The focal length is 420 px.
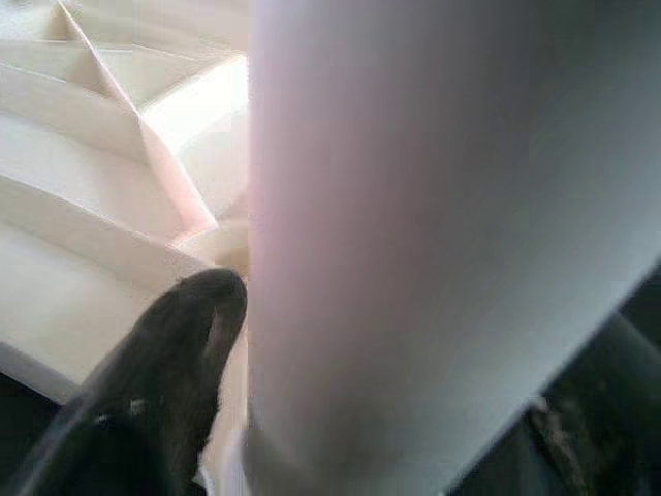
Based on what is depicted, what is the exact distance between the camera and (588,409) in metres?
0.061

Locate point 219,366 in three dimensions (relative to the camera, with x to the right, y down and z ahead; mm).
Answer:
(-19, 21, 73)

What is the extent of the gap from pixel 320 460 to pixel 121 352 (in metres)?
0.035

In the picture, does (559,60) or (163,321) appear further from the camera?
(163,321)

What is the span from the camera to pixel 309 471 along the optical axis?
0.066 m

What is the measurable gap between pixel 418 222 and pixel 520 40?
22mm

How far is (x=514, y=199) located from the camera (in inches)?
1.90

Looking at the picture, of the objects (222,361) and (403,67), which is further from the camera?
(222,361)

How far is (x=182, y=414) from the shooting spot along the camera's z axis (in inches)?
2.50

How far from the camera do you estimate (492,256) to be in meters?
0.052

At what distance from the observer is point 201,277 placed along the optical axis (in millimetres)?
84

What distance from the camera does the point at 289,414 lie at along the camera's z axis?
0.067m

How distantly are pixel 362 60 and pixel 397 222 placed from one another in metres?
0.019

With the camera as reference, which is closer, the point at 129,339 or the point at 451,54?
the point at 451,54

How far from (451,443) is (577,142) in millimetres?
45

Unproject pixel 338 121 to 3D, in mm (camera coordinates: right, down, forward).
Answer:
(1, -15, 50)

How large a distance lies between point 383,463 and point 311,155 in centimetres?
4.5

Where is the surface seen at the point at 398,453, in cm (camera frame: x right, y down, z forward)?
(1.0, 3.0, 6.0)

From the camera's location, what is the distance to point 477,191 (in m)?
0.048

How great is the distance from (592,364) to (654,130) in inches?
1.35

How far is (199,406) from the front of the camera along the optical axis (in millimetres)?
67
